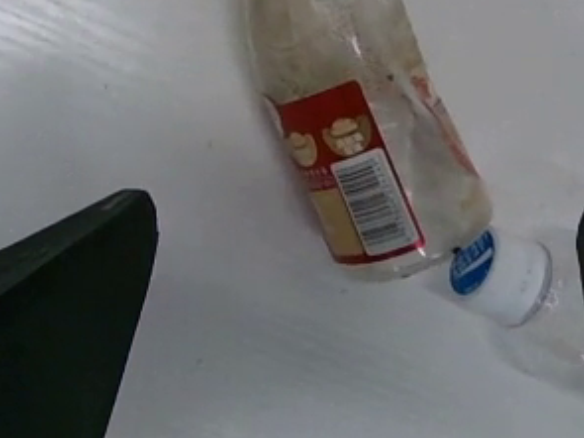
The red-capped bottle at (345,92) is at a depth of 22.2 cm.
The photo places pixel (125,60) at a depth of 25.1 cm.
Weighing pixel (347,393) against pixel (12,234) for camera distance, the nearer is pixel (12,234).
